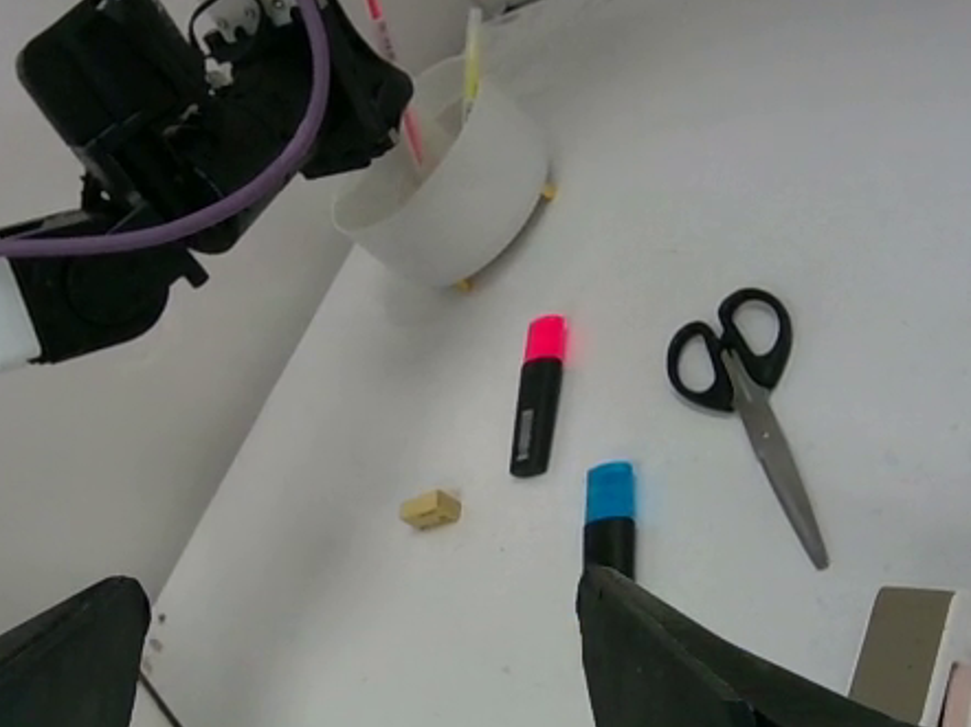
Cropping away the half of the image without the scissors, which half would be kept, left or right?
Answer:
right
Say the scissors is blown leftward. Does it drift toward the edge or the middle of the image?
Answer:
the middle
